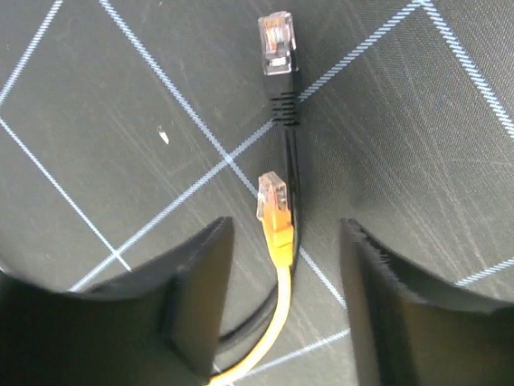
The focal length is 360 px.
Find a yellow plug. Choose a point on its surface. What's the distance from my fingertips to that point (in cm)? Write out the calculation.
Where the fingertips would meet: at (284, 226), depth ≈ 14.9 cm
Yellow plug: at (274, 213), depth ≈ 14.2 cm
Ahead = object depth - fingertip depth = 14.2 - 14.9 = -0.7 cm
Right of the fingertips ≈ -0.4 cm
Down from the fingertips ≈ -0.6 cm
Distance = √(ahead² + right² + down²) = √((-0.7)² + (-0.4)² + (-0.6)²) = 1.0 cm
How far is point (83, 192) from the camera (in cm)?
20.8
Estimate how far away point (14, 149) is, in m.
0.212
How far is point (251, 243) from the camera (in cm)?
18.6
